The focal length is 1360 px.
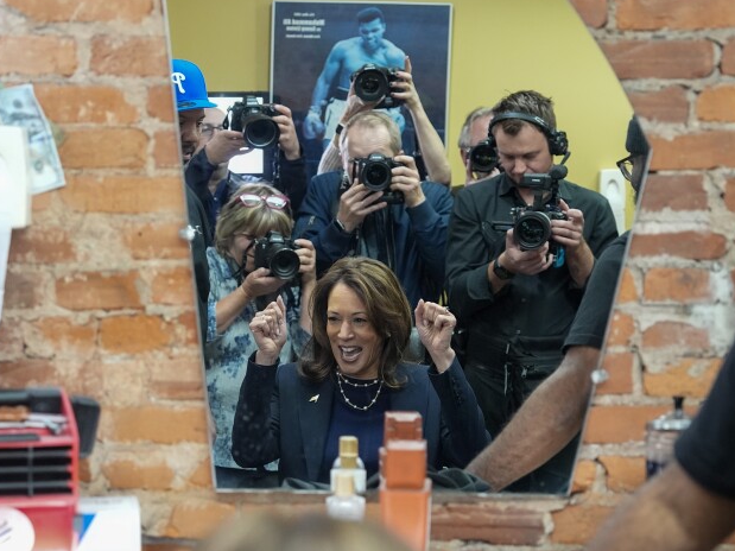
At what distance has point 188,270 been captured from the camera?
2.63 meters

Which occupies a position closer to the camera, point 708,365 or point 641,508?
point 641,508

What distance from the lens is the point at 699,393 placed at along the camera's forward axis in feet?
8.60

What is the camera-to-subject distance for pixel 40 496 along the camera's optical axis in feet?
7.72

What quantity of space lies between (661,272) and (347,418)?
2.19ft

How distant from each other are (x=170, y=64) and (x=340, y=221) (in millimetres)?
438

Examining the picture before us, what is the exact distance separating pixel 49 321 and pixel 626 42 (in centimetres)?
122

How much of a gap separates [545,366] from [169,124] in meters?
0.86

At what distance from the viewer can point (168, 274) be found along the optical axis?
2629 millimetres

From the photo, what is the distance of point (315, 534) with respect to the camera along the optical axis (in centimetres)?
96

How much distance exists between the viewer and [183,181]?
8.61ft

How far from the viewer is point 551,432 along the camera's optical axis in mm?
2636

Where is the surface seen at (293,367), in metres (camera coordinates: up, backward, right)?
(-0.18, -2.64, -0.14)

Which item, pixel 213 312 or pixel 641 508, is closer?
pixel 641 508

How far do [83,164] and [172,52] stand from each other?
27 centimetres

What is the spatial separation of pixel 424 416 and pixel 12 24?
1085mm

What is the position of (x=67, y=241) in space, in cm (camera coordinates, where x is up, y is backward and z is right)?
(6, -263, -58)

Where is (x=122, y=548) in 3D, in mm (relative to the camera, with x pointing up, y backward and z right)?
(-484, -2413, -434)

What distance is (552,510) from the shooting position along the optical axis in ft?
8.67

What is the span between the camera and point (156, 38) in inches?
103
